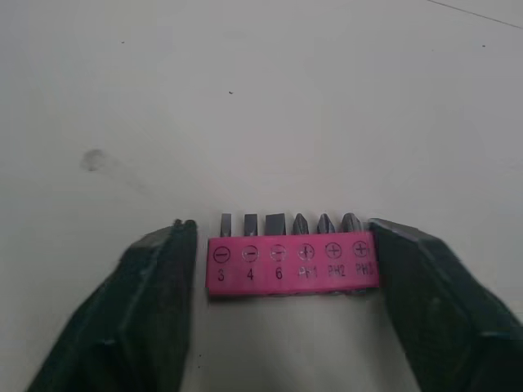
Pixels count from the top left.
the pink bit holder depth from viewpoint	0.088 meters
the pink bit holder width estimate	0.016 meters
the pink bit holder size along longest axis	0.047 meters
